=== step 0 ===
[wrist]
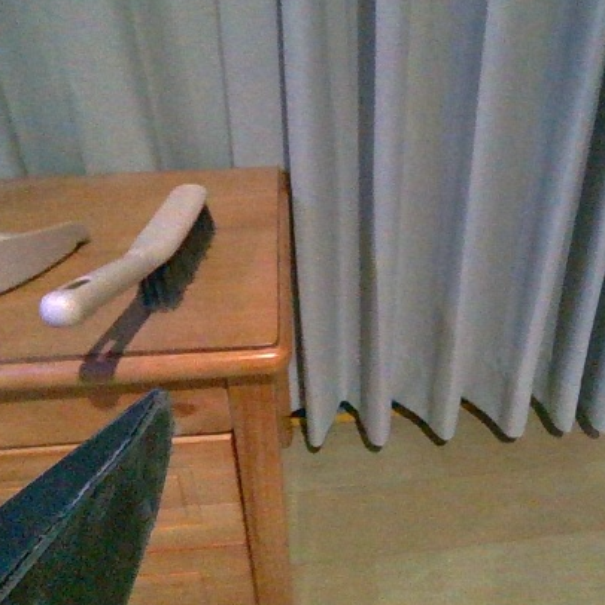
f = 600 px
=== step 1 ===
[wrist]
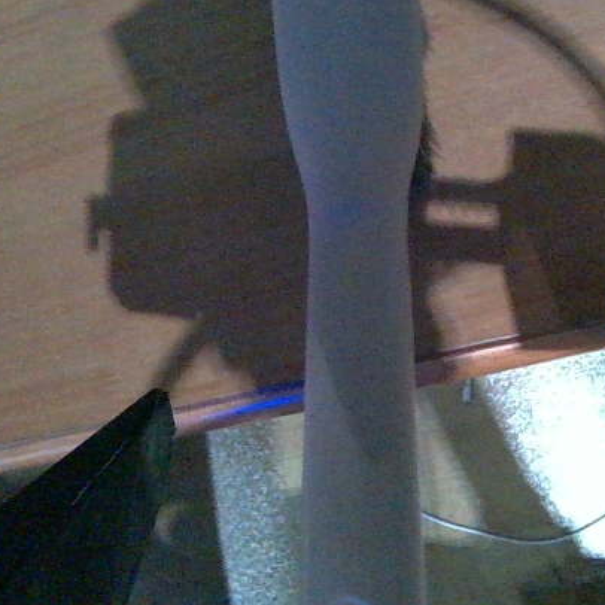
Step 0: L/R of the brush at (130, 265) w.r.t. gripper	left
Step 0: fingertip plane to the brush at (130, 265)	30.4 cm
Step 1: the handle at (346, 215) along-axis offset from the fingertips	5.4 cm
